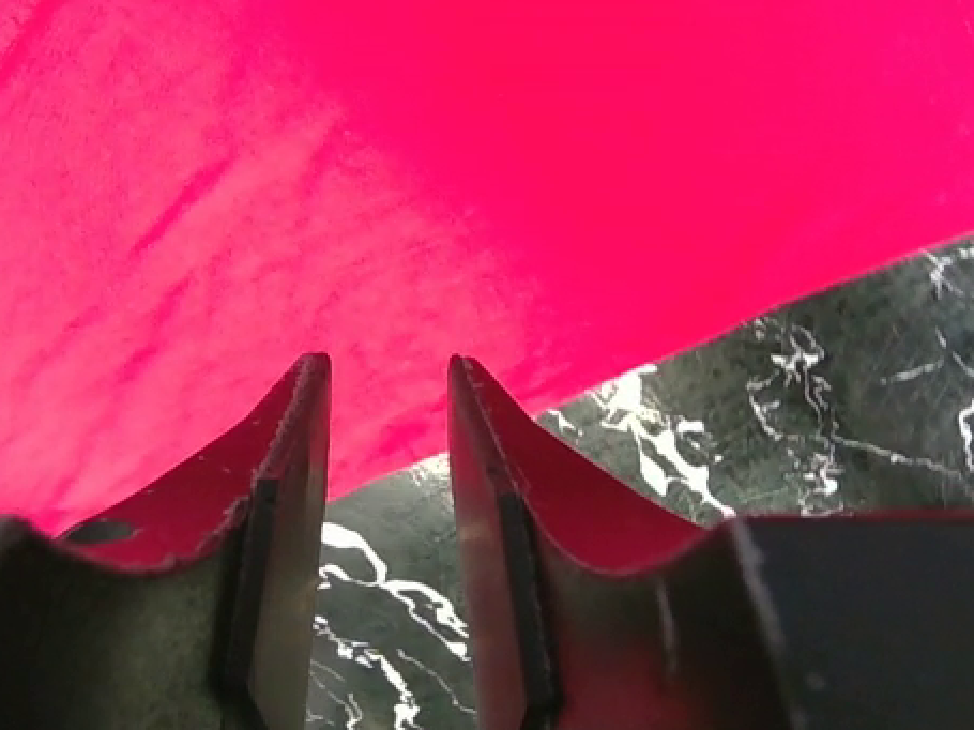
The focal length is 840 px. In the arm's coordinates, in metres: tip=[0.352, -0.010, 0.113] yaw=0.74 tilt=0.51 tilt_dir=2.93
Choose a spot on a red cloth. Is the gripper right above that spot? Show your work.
Red cloth: at (142, 73)
Going straight down, the gripper lands at: (502, 182)
Offset right in the image ≈ -0.112 m
Offset up in the image ≈ 0.025 m
Image right, in the arm's axes = (cos(yaw), sin(yaw)) = (cos(0.74), sin(0.74)) = (0.738, 0.674)
Image up, in the arm's axes = (-sin(yaw), cos(yaw)) = (-0.674, 0.738)
Move = offset right * image right + offset up * image up = -0.112 * (0.738, 0.674) + 0.025 * (-0.674, 0.738) = (-0.100, -0.057) m
New position = tip + move = (0.352, -0.010) + (-0.100, -0.057) = (0.252, -0.067) m
Length of the move = sqrt((-0.100)^2 + (-0.057)^2) = 0.115 m
Lined up (within 0.02 m)? 0.115 >= 0.02, so no
